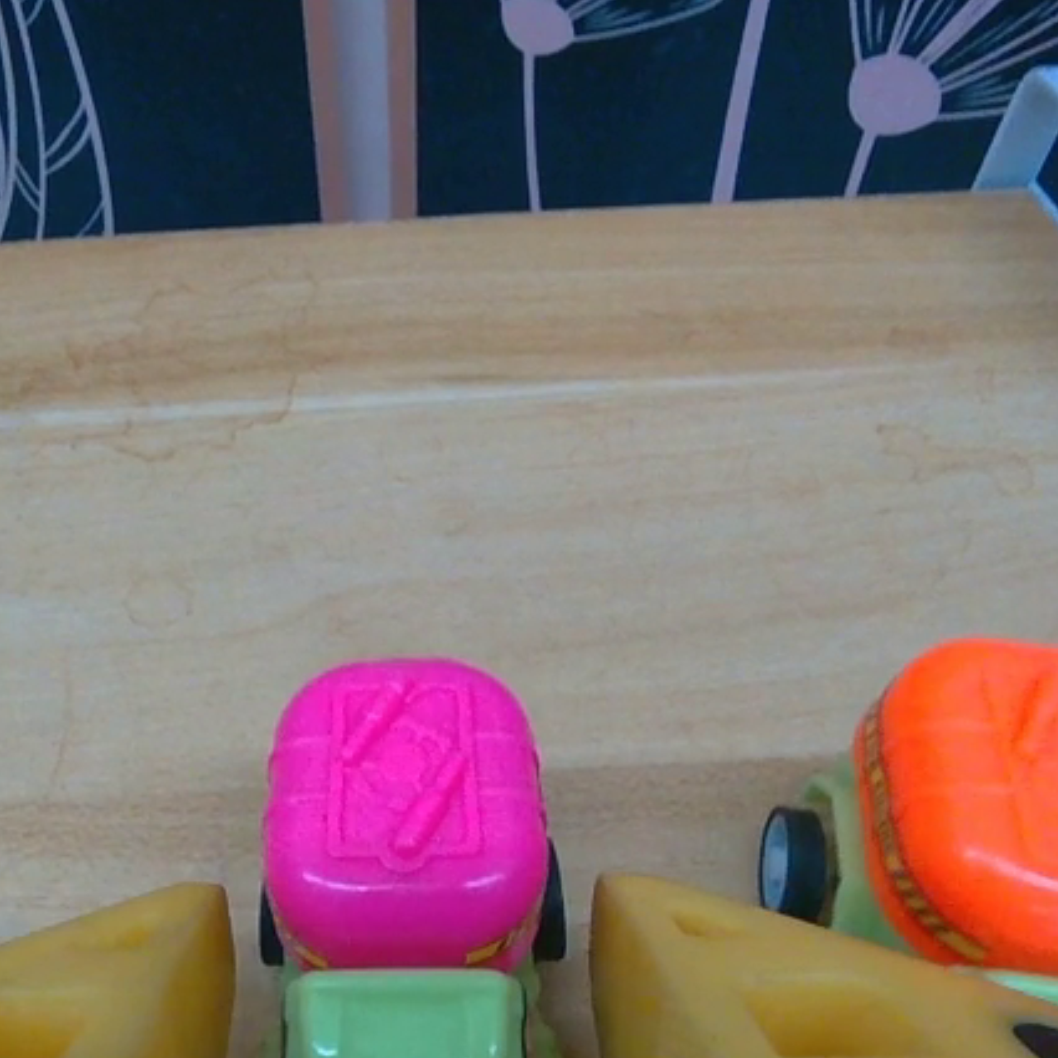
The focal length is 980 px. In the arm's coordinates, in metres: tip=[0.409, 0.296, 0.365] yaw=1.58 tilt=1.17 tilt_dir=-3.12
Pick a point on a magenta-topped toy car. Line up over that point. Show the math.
Magenta-topped toy car: pixel (403, 808)
Where the gripper would land: (408, 931)
Offset right in the image ≈ 0.000 m
Offset up in the image ≈ 0.005 m
Image right, in the arm's axes = (cos(yaw), sin(yaw)) = (cos(1.58), sin(1.58)) = (-0.009, 1.000)
Image up, in the arm's axes = (-sin(yaw), cos(yaw)) = (-1.000, -0.009)
Move = offset right * image right + offset up * image up = 0.000 * (-0.009, 1.000) + 0.005 * (-1.000, -0.009) = (-0.005, 0.000) m
Target = tip + move = (0.409, 0.296) + (-0.005, 0.000) = (0.404, 0.296) m
Length of the move = sqrt((-0.005)^2 + 0.000^2) = 0.005 m
Lined up already (within 0.02 m)? 0.005 < 0.02, so yes
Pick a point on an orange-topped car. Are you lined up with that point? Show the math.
Orange-topped car: pixel (1019, 808)
Where the gripper would land: (408, 931)
Offset right in the image ≈ 0.051 m
Offset up in the image ≈ 0.003 m
Image right, in the arm's axes = (cos(yaw), sin(yaw)) = (cos(1.58), sin(1.58)) = (-0.009, 1.000)
Image up, in the arm's axes = (-sin(yaw), cos(yaw)) = (-1.000, -0.009)
Move = offset right * image right + offset up * image up = 0.051 * (-0.009, 1.000) + 0.003 * (-1.000, -0.009) = (-0.003, 0.051) m
Target = tip + move = (0.409, 0.296) + (-0.003, 0.051) = (0.406, 0.347) m
Length of the move = sqrt((-0.003)^2 + 0.051^2) = 0.051 m
Lined up (within 0.02 m)? 0.051 >= 0.02, so no
